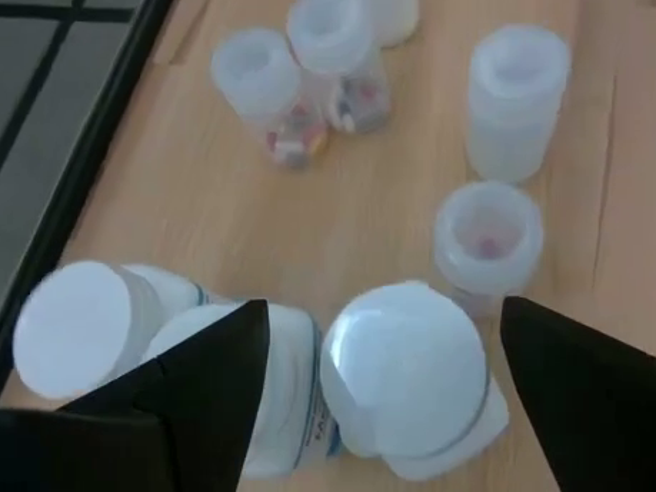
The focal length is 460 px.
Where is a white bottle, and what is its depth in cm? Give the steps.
Location: (519, 60)
Edges: (468, 94), (558, 110)
Size in pixels = √((558 − 468)² + (110 − 94)²) = 91 px
Actual size ≈ 3.2 cm
Distance from the camera = focal length × actual size ÷ size in pixels = 460 × 3.2 ÷ 91 = 16.2 cm
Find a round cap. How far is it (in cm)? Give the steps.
Location: (402, 351)
Edges: (404, 283), (404, 455)
Size in pixels = 455 − 283 = 172 px
Actual size ≈ 3.9 cm
Distance from the camera = focal length × actual size ÷ size in pixels = 460 × 3.9 ÷ 172 = 10.4 cm
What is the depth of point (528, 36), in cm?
15.6
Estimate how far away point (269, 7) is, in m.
0.48
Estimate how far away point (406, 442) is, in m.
0.10
